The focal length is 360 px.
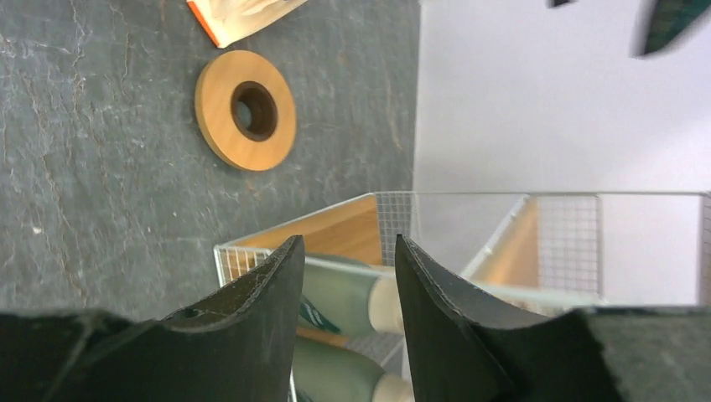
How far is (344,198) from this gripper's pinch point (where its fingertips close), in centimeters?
38.8

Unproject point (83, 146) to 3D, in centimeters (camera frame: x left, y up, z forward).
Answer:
(20.1, 4.1, 26.5)

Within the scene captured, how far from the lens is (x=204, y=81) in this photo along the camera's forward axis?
1.053 feet

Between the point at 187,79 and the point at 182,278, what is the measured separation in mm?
184

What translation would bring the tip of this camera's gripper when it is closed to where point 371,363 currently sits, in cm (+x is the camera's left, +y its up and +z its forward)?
(-1.8, -13.0, 17.9)

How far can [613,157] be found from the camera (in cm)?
56.5

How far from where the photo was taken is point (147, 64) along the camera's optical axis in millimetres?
304

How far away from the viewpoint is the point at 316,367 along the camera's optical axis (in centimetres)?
32.5

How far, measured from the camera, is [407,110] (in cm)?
71.6

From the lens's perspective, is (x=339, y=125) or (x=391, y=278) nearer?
(x=391, y=278)

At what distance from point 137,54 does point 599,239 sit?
2.114 feet

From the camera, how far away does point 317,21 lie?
49.1 centimetres

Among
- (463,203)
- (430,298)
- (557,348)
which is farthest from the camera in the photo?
(463,203)

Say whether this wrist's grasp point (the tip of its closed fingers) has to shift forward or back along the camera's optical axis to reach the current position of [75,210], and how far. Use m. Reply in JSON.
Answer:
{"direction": "forward", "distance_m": 0.111}

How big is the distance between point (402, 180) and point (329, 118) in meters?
0.238

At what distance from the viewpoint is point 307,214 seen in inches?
18.38

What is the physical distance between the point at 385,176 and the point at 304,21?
0.282 meters

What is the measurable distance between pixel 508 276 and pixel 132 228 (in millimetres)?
306

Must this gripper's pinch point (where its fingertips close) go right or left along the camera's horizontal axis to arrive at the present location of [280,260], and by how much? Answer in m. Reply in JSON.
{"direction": "left", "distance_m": 0.021}

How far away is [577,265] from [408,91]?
433mm

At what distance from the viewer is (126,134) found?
0.290 m

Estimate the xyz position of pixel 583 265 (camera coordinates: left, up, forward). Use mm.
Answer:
(-361, -100, 564)

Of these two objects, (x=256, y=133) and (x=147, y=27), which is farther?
(x=256, y=133)

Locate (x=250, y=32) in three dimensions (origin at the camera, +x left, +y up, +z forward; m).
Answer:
(0.099, 0.163, 0.344)

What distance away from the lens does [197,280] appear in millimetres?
339

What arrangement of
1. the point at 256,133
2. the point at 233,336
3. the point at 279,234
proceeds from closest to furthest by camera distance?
the point at 233,336 → the point at 256,133 → the point at 279,234

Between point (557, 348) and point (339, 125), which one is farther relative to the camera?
point (339, 125)
